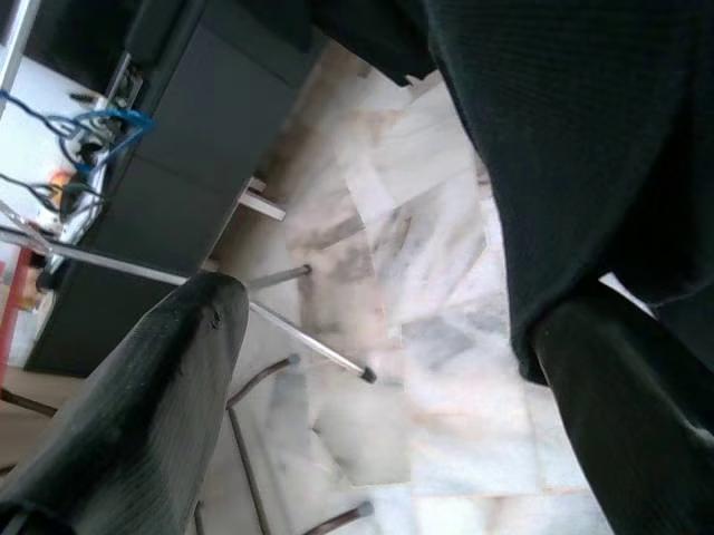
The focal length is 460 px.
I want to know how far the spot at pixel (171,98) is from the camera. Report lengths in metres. 1.126
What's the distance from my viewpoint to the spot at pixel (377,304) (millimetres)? 1096
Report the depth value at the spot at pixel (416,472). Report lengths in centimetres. 88.0
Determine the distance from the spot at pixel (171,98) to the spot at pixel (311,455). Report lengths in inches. 37.6
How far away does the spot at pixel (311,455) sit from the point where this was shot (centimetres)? 110.2
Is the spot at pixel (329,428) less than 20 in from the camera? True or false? false
